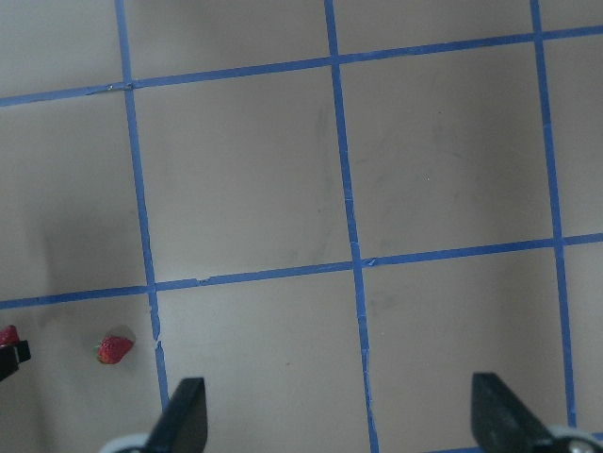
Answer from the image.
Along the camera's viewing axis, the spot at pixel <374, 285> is 51.5 centimeters out.
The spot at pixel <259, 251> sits 51.4 centimeters from the camera.
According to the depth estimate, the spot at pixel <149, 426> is 52.3 centimeters from the camera.
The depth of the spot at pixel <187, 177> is 51.1 centimeters.
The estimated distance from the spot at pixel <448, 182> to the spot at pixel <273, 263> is 22.4 centimeters.
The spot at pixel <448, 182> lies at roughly 50.9 centimeters from the camera.
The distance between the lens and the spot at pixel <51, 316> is 51.9 centimeters.
